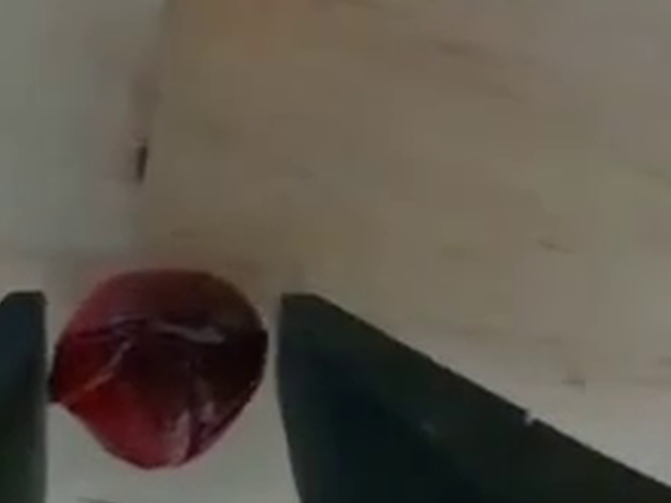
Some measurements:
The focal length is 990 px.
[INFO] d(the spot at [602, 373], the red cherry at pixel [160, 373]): 4.8 cm.
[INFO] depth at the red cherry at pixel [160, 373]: 10.3 cm.
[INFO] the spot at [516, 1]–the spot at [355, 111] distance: 1.8 cm.
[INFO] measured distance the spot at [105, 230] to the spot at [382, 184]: 3.0 cm.
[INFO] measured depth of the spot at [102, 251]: 11.0 cm.
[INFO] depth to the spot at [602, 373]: 11.7 cm.
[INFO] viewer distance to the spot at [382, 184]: 10.7 cm.
